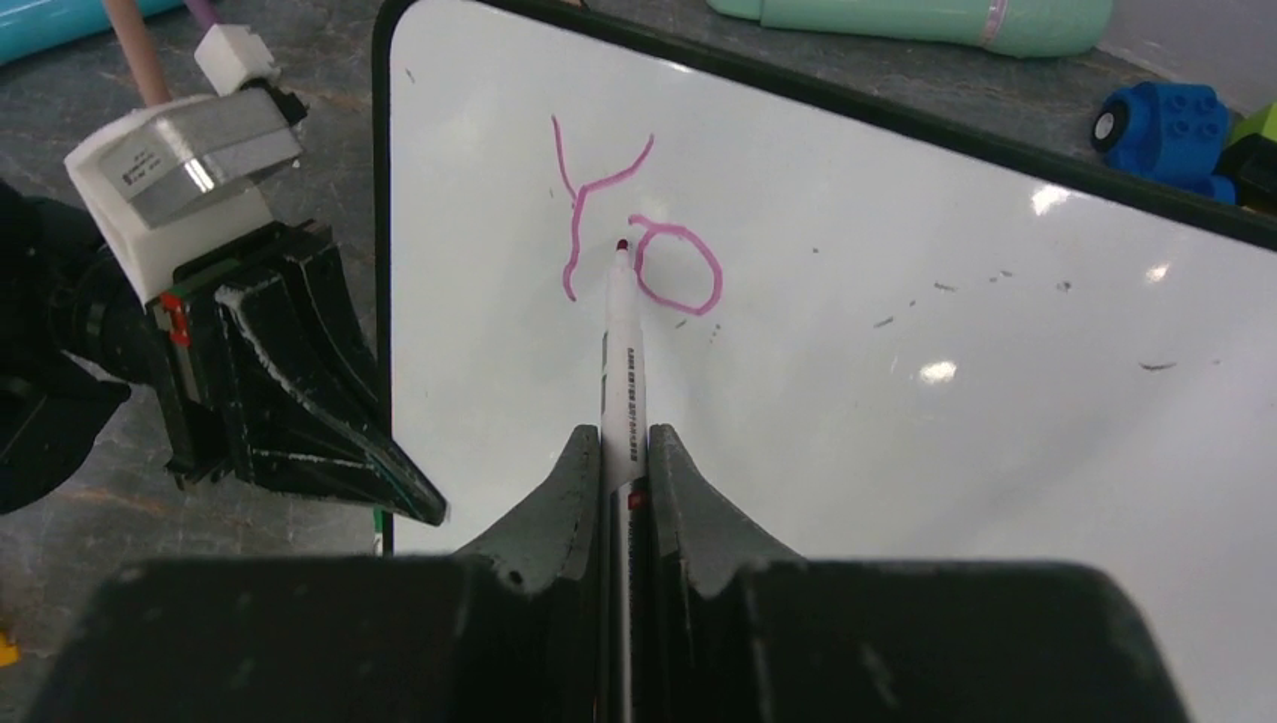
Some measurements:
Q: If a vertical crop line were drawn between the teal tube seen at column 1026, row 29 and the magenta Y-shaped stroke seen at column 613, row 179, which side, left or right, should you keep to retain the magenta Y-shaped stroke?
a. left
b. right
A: a.
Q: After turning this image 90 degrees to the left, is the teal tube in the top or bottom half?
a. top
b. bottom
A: a.
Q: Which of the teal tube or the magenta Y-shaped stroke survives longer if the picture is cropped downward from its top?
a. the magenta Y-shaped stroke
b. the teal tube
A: a.
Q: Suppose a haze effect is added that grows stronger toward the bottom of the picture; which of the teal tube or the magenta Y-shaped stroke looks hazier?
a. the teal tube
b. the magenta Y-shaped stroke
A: b.
